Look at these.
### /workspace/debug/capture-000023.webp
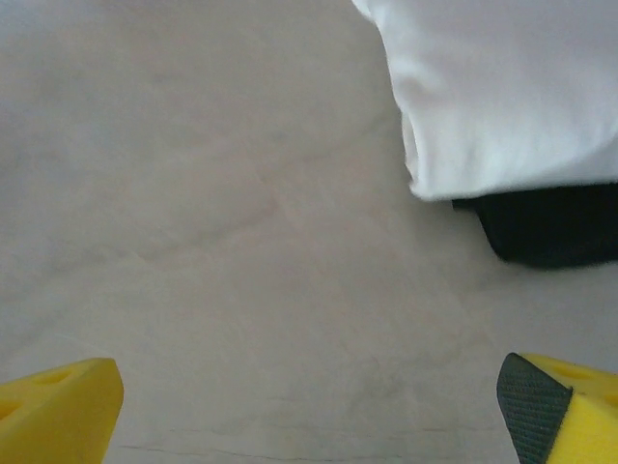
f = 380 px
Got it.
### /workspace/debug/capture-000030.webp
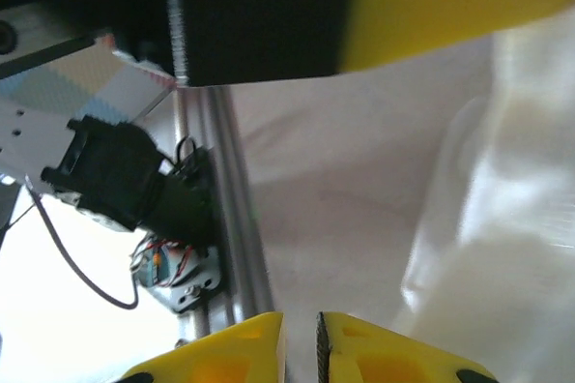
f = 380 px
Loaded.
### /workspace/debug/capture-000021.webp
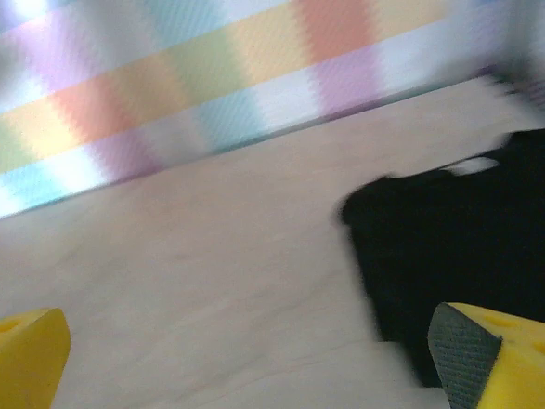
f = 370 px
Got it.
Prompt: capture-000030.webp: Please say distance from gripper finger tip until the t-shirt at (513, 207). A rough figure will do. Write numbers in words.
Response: eight inches

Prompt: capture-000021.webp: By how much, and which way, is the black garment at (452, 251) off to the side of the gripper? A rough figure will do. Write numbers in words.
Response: six inches to the right

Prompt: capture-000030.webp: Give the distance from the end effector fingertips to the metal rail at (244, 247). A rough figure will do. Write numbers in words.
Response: eleven inches

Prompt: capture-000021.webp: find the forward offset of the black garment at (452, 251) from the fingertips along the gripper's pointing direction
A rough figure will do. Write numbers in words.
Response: six inches

